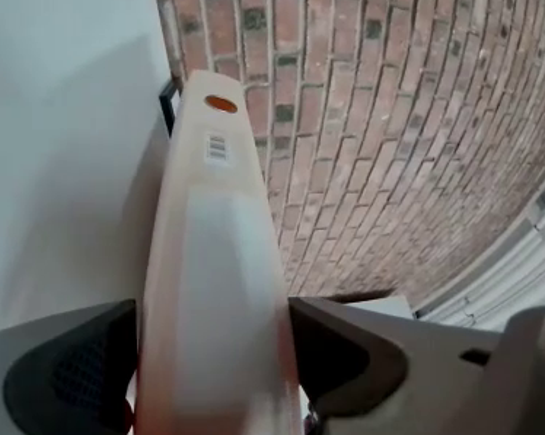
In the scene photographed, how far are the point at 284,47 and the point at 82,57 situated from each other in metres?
0.358

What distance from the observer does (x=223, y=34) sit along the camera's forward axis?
31.5 centimetres

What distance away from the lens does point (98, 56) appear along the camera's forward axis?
134 mm

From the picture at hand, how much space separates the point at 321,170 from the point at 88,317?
0.607 metres

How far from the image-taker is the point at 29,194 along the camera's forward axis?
0.273 ft

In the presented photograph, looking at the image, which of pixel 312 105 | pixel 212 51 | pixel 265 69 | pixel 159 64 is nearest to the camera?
pixel 159 64

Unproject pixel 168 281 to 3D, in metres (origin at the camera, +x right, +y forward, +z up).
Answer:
(-0.046, 0.092, -0.031)

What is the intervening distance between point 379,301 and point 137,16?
1690 mm

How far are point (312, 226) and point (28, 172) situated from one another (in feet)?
2.551

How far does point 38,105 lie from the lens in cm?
8.1

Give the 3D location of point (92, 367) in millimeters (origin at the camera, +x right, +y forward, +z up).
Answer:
(-62, 56, -60)

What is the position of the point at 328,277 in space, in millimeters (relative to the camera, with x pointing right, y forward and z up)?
(295, 1164, -307)

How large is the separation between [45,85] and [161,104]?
0.764ft

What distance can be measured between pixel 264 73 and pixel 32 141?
0.414m

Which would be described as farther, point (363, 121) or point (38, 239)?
point (363, 121)

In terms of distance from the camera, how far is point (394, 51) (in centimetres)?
38.5

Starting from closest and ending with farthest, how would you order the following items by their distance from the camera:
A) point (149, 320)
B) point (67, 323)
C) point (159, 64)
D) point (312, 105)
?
1. point (67, 323)
2. point (149, 320)
3. point (159, 64)
4. point (312, 105)

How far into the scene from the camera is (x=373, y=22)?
1.104 feet

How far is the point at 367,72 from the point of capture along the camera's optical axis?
41.5cm

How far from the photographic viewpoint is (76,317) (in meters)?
0.060

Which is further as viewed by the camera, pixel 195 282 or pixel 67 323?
pixel 195 282

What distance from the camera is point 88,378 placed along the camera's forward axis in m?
0.053

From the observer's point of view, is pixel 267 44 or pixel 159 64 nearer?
pixel 159 64
